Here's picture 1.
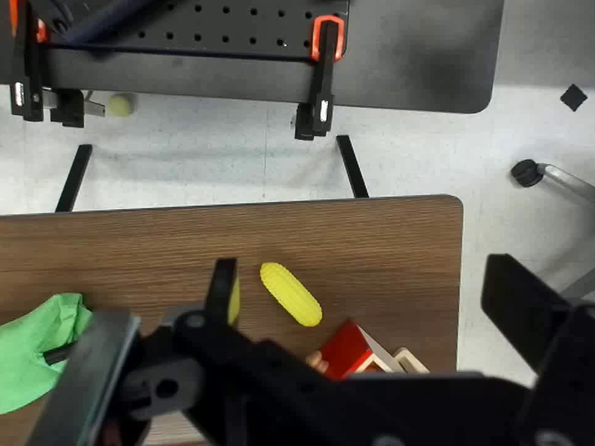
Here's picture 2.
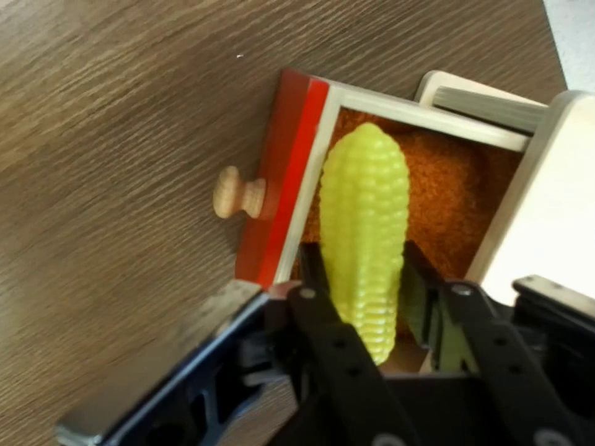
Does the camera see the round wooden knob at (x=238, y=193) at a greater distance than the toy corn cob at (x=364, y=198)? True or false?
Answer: True
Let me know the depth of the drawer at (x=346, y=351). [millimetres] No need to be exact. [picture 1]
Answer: 485 millimeters
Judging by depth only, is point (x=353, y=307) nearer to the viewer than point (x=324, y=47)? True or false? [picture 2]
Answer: True
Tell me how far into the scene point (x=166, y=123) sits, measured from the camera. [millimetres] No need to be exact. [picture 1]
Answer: 1163 millimeters
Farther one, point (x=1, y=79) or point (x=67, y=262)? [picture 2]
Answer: Point (x=67, y=262)
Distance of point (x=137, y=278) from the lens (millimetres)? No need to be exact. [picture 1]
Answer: 511 millimeters
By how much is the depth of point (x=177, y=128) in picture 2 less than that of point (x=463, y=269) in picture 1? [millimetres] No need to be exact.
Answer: 1102 millimeters
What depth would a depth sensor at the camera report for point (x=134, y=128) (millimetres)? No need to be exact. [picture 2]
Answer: 227 millimeters
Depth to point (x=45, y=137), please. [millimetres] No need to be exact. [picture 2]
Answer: 222 millimeters
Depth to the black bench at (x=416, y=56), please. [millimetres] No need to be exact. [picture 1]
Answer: 500 millimeters
